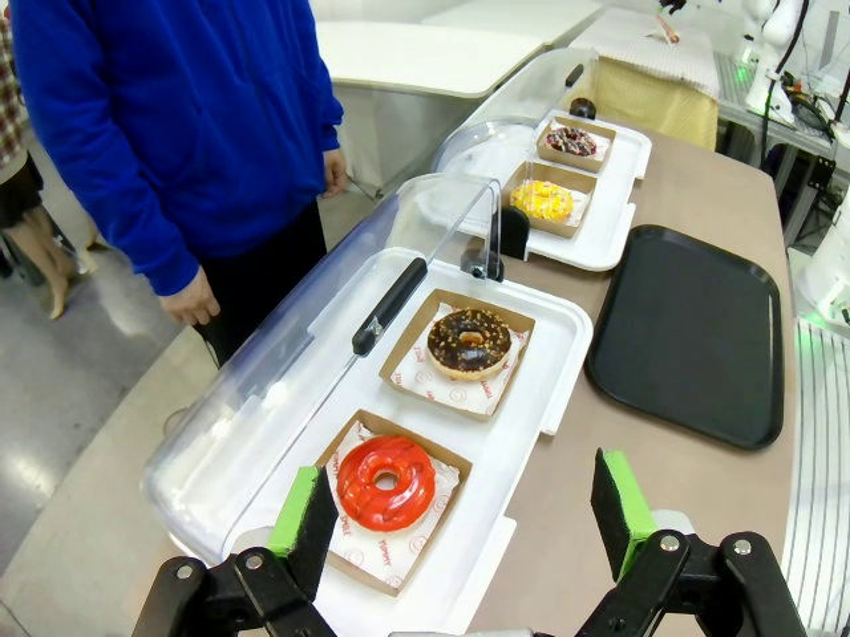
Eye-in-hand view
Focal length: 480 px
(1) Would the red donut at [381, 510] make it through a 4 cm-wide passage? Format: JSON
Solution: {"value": false}
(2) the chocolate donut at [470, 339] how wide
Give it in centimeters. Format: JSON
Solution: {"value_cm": 9}
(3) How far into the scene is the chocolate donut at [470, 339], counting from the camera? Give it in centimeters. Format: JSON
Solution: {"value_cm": 54}
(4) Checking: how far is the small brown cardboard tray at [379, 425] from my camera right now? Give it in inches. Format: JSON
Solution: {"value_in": 18}
